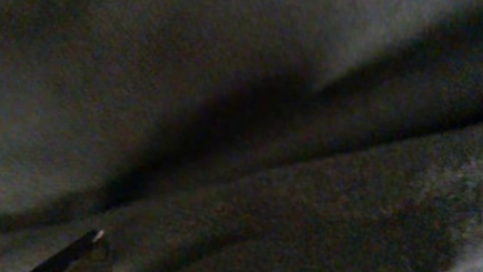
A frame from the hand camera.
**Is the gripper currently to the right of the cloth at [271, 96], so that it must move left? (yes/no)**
no

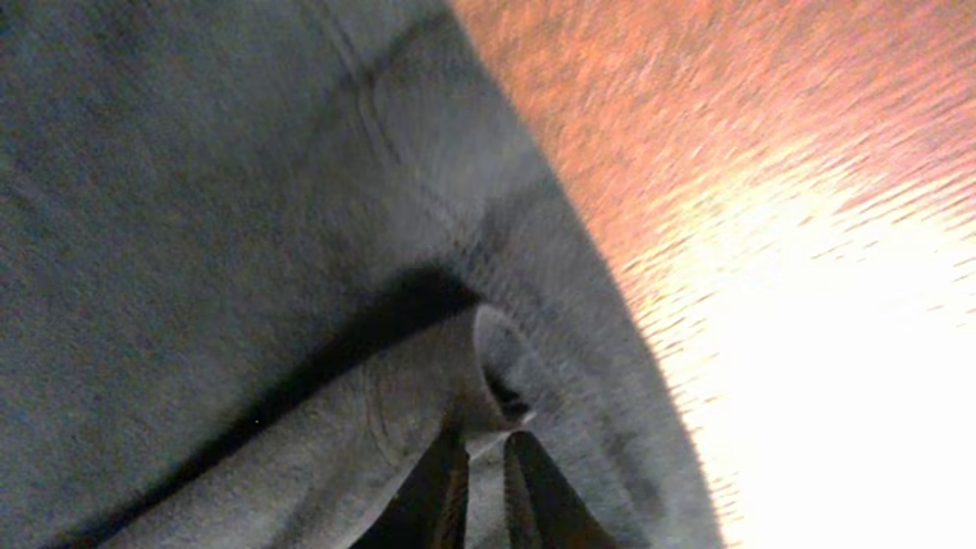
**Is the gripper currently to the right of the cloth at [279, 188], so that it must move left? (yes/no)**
yes

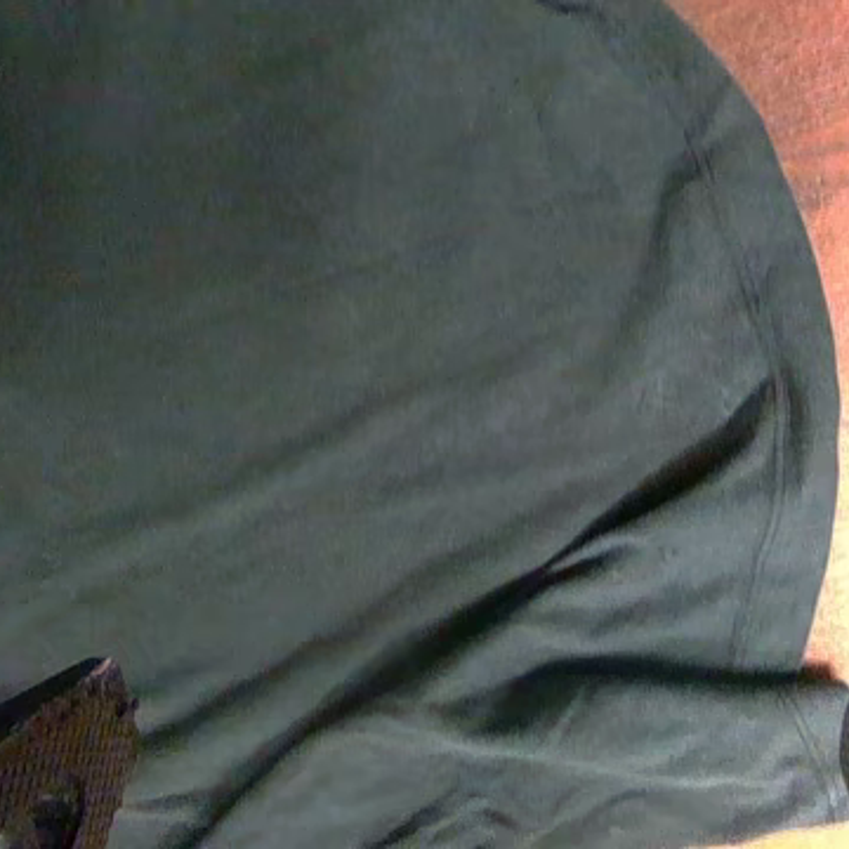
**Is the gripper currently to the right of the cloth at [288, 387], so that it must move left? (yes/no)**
yes

